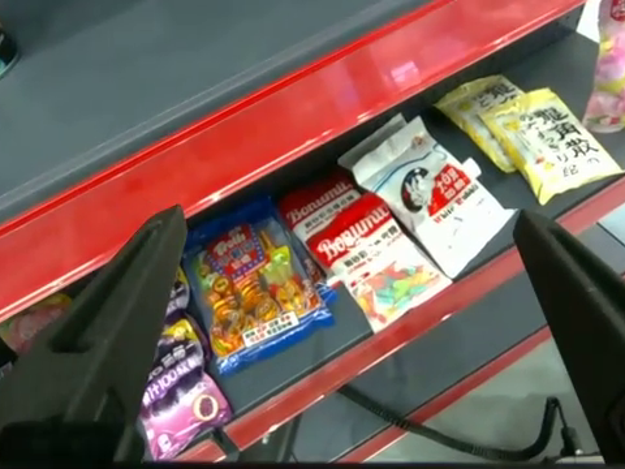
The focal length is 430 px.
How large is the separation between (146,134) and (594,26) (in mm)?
872

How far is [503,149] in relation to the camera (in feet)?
2.11

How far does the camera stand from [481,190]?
1.954ft

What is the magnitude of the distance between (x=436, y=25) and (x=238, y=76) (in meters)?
0.11

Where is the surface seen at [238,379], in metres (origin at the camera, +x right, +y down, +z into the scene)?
(-0.095, 0.190, 0.547)

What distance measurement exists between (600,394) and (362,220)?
1.653 ft

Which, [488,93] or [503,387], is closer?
[488,93]

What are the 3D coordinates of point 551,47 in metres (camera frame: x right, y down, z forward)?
(0.431, -0.336, 0.755)

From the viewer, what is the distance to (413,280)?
56.2cm

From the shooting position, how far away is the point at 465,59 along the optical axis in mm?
234

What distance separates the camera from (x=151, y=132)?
20.6 centimetres

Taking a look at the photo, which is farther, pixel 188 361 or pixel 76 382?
pixel 188 361

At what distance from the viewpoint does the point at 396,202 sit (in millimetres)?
596

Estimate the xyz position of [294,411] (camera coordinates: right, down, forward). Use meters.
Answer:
(-0.023, 0.233, 0.551)

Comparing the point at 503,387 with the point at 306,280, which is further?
the point at 503,387

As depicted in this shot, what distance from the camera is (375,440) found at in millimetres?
851

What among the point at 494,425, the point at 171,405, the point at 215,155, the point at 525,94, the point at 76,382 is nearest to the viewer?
the point at 76,382

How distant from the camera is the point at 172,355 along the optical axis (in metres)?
0.58

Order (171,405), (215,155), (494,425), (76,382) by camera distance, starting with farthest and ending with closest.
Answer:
(494,425) → (171,405) → (215,155) → (76,382)

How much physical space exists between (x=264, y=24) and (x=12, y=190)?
0.15 meters

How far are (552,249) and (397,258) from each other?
18.48 inches

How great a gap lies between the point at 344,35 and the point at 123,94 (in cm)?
12.2

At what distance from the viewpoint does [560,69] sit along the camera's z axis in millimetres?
722
